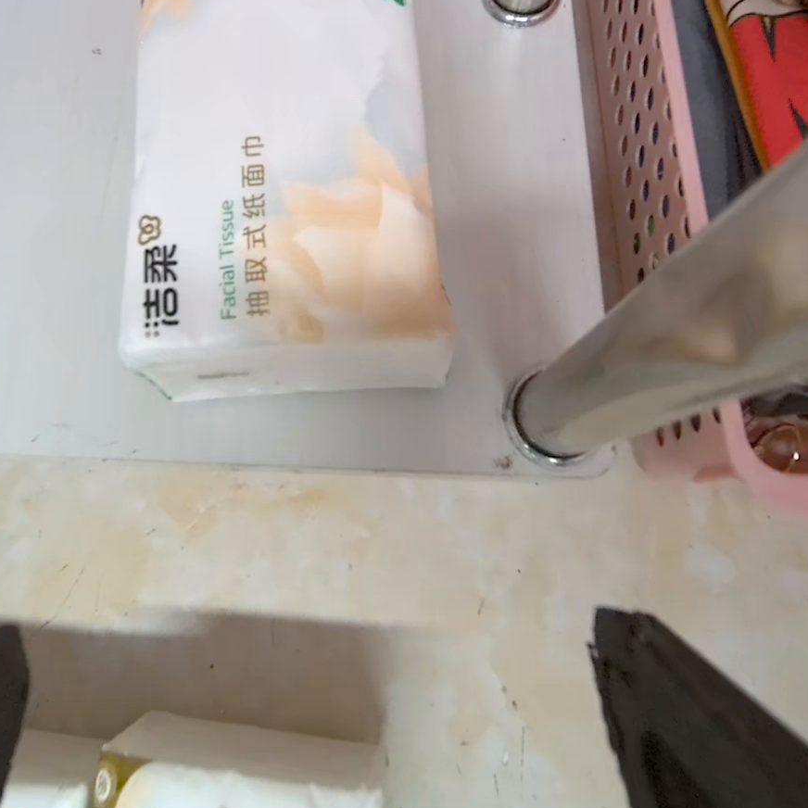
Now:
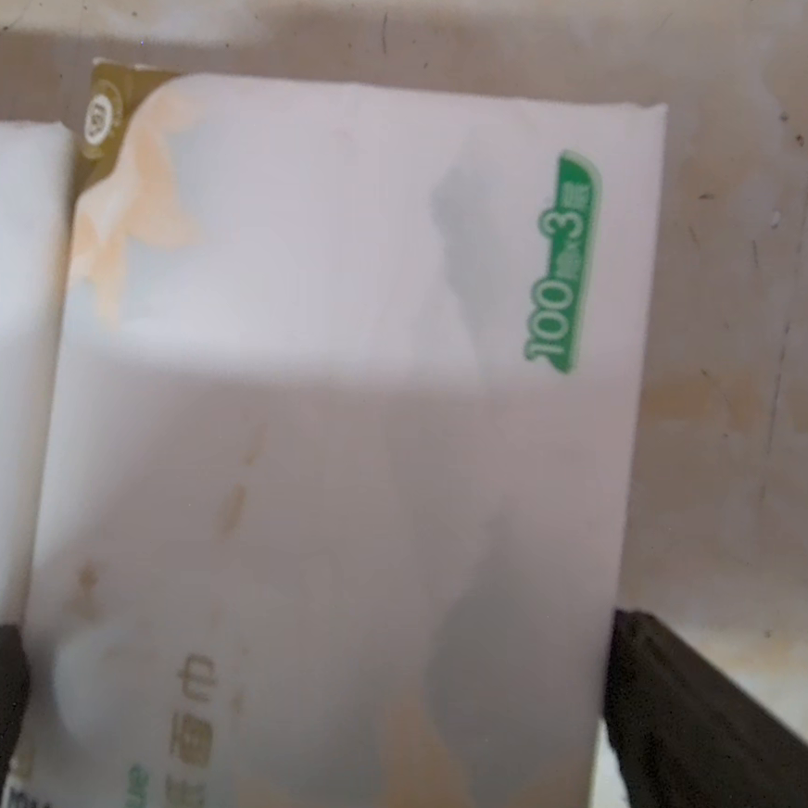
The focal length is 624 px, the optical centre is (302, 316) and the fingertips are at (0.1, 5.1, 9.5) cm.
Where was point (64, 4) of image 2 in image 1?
[83, 606]
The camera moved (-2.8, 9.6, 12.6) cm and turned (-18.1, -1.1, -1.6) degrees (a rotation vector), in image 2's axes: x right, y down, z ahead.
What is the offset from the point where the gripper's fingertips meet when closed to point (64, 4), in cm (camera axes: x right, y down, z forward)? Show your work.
In image 1: (83, 606)
Lens distortion: small, but non-square pixels can throw off triangulation
Estimated depth ≈ 15.4 cm
Right of the camera ≈ -5.9 cm
Down from the camera ≈ -7.2 cm
From the fingertips = (right, down, depth) − fingertips = (-5.9, -7.2, 15.4) − (0.1, 5.1, 9.5) = (-6.0, -12.3, 5.9) cm
Between the fingers? no
